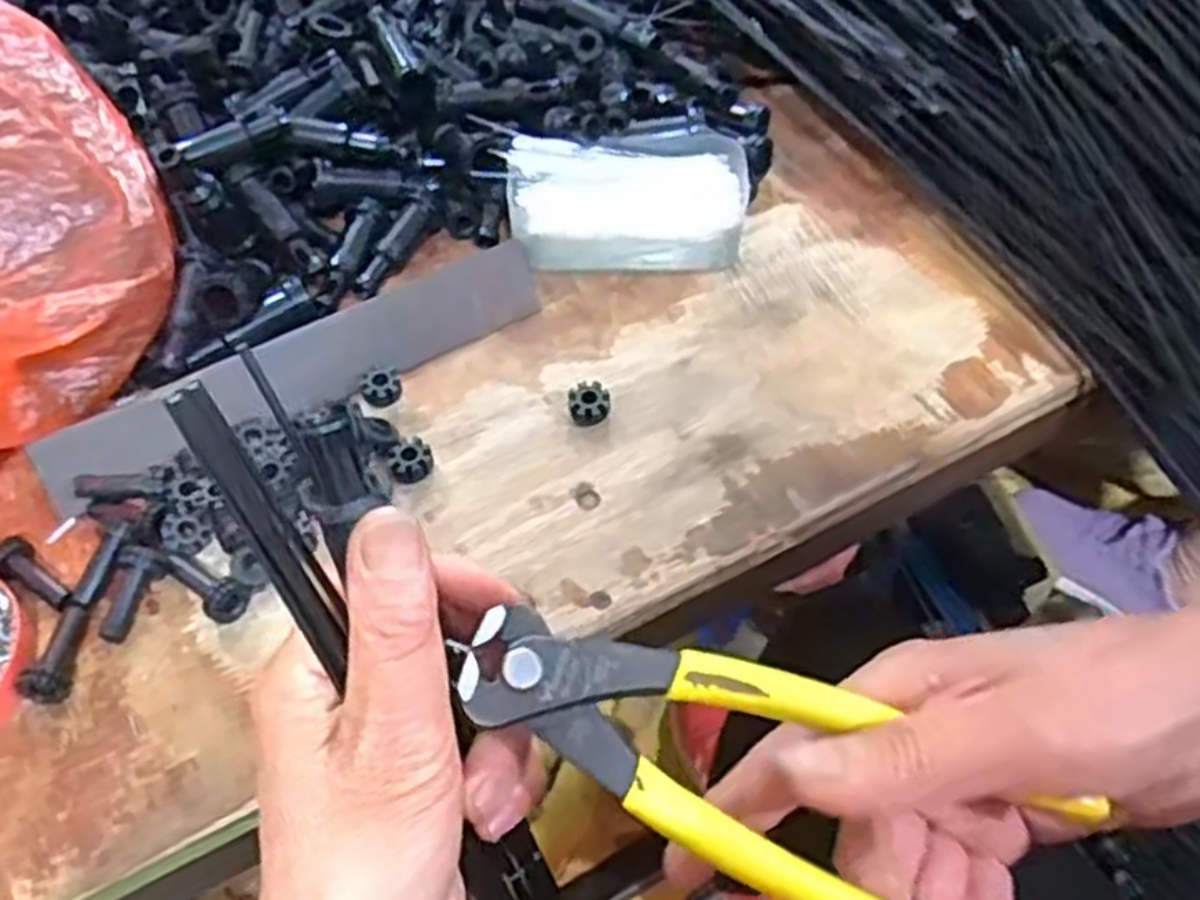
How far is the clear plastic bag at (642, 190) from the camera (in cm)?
50.5
